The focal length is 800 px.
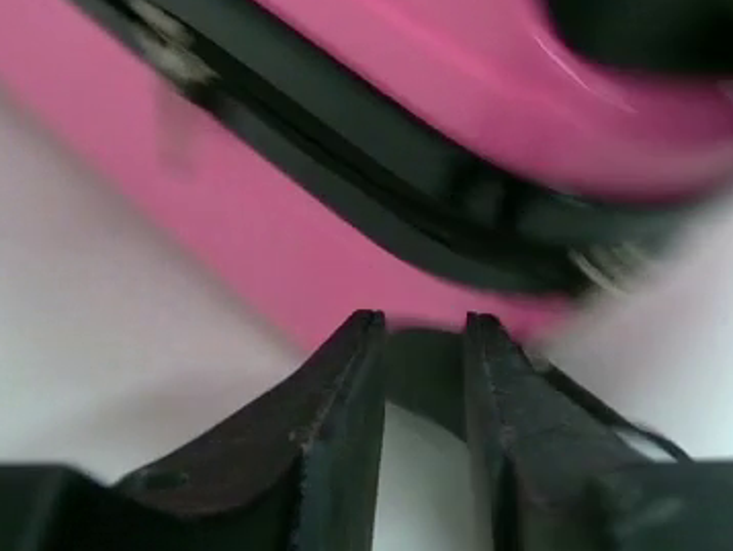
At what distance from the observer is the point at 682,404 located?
10.94 inches

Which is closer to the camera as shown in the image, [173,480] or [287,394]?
[173,480]

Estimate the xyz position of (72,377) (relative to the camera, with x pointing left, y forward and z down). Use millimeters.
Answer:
(87, 250, 30)

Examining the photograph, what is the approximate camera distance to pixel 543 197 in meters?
0.142

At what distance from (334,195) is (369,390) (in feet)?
0.153

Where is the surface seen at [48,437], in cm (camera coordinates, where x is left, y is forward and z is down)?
(8.9, 24.0, 4.6)

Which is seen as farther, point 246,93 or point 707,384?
point 707,384

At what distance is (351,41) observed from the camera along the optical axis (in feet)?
0.470

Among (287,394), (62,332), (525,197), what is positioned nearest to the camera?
(287,394)

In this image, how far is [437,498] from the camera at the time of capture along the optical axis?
24.7 centimetres

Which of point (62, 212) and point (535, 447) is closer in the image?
point (535, 447)

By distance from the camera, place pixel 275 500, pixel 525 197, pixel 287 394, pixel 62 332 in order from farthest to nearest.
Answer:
pixel 62 332 > pixel 525 197 > pixel 287 394 > pixel 275 500

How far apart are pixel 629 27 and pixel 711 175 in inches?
1.53

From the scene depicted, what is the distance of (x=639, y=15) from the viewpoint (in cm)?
11.9

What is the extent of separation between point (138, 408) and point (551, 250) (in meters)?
0.148

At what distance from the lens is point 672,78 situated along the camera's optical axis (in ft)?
0.425

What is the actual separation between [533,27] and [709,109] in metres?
0.037

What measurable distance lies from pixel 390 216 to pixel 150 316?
135mm

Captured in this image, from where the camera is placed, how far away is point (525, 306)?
159 millimetres

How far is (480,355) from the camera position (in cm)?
11.8

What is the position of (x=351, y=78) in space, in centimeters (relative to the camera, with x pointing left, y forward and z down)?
(0.3, 14.7, -3.6)

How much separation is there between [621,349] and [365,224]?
0.162 meters

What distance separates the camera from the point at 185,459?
8.4 cm
